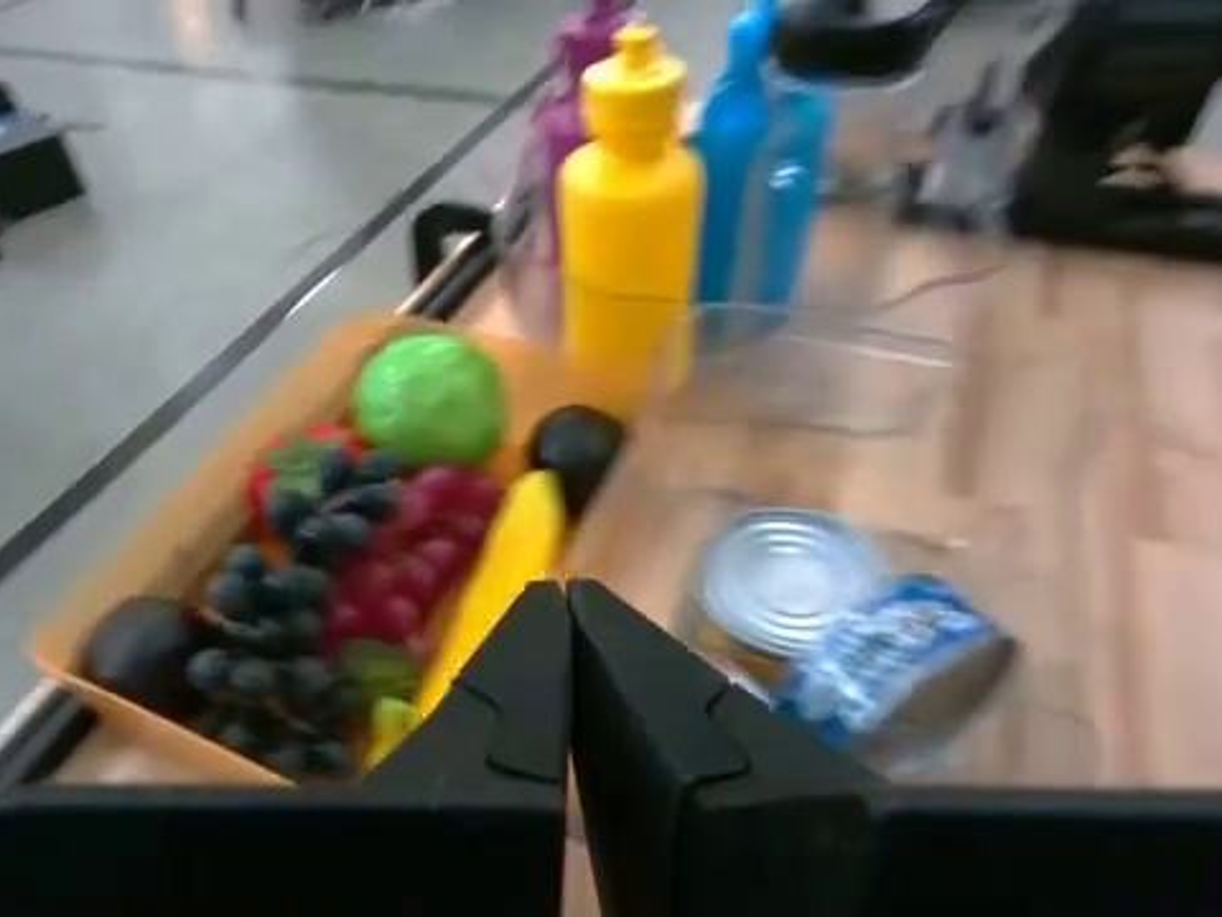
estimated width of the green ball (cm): 7.7
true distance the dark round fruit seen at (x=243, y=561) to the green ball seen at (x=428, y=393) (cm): 12.9
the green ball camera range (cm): 40.8
